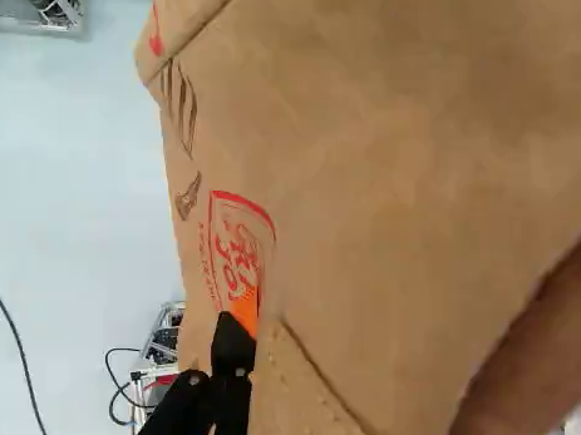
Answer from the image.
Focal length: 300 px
### The spot at (x=106, y=305) — depth? Round it.
roughly 113 cm

### Please tell me the depth of the spot at (x=124, y=154) as seen from the camera. Round it.
roughly 113 cm

### Kindly provide the distance between the spot at (x=55, y=286) and the spot at (x=124, y=154). Round it.
roughly 59 cm

### How far off is the spot at (x=92, y=221) from whoever took this picture? Round it.
roughly 110 cm

### Tell me how far it is between the spot at (x=85, y=405) and the spot at (x=87, y=20). Round it.
roughly 152 cm

### Depth to the spot at (x=69, y=275), please. Round it.
roughly 109 cm

### What depth does the camera see the spot at (x=85, y=405) at? Round it.
roughly 112 cm

